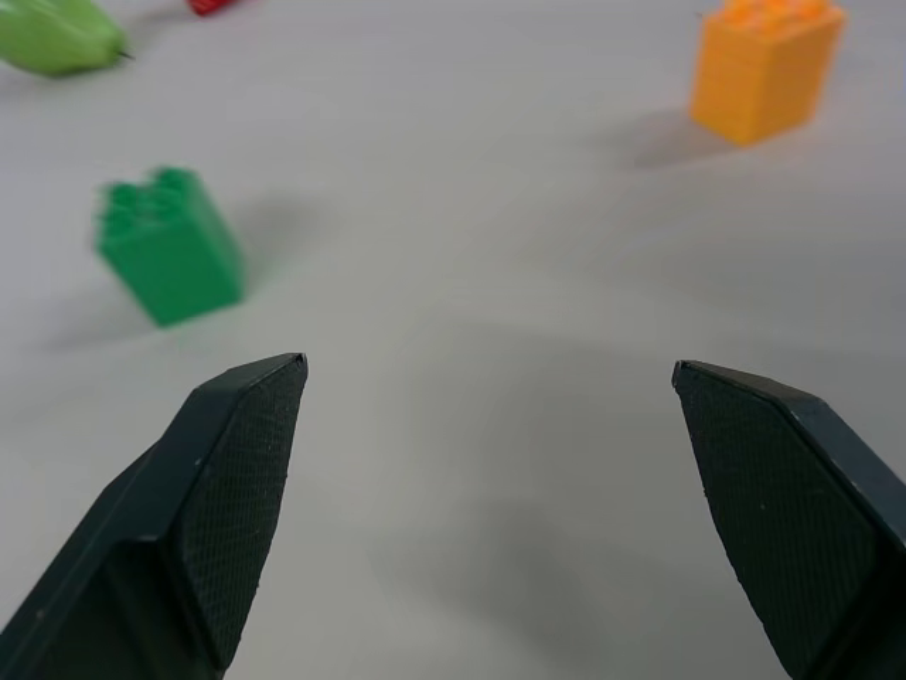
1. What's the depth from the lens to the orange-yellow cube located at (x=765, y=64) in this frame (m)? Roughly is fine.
0.21 m.
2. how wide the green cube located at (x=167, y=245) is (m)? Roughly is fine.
0.04 m.
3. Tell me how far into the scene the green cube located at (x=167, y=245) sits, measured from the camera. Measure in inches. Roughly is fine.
8 in.
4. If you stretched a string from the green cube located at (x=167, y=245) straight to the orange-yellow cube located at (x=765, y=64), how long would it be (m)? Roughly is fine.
0.23 m.
